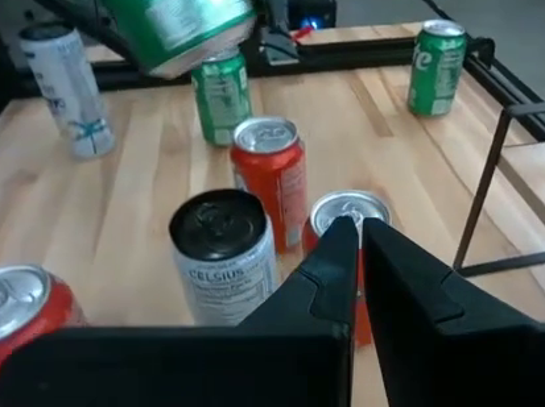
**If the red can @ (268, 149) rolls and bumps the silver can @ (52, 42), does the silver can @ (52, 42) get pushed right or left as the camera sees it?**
left

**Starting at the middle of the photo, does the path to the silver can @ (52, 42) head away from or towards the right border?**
away from

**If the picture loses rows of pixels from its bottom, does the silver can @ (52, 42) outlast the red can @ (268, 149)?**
yes

